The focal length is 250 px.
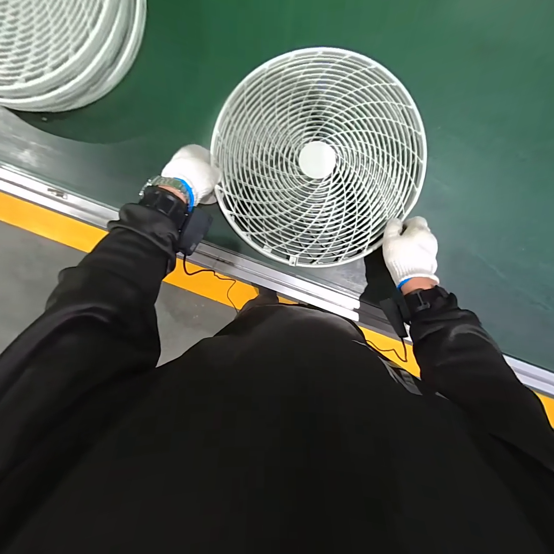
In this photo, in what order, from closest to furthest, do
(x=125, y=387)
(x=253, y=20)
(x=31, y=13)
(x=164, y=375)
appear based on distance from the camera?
(x=125, y=387)
(x=164, y=375)
(x=31, y=13)
(x=253, y=20)

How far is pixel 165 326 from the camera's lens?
4.309 feet

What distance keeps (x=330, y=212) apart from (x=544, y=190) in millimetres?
400

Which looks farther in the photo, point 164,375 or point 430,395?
point 430,395

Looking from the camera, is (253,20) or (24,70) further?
(253,20)

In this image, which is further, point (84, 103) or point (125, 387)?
point (84, 103)

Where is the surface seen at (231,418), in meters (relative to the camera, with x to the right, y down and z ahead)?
(-0.039, 0.121, 0.211)

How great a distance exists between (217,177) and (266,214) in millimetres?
113

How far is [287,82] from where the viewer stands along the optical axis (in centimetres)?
46.9

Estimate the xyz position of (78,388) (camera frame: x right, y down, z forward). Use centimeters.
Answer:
(-14.6, 8.2, 18.3)

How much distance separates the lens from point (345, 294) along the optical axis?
1.660 ft

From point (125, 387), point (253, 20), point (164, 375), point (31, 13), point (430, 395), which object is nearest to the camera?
point (125, 387)

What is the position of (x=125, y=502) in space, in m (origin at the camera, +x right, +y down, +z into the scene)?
(-0.088, 0.131, 0.145)

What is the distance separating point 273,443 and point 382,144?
51.8cm

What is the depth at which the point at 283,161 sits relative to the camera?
48.3cm

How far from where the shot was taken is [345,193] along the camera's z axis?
483 millimetres

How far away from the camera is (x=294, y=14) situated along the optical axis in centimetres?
54.6

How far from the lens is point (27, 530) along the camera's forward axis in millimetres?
116

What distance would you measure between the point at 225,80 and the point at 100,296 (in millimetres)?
562

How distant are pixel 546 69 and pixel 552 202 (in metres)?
0.242

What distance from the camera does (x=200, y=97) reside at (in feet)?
1.817

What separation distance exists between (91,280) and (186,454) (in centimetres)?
19.3

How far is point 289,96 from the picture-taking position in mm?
472
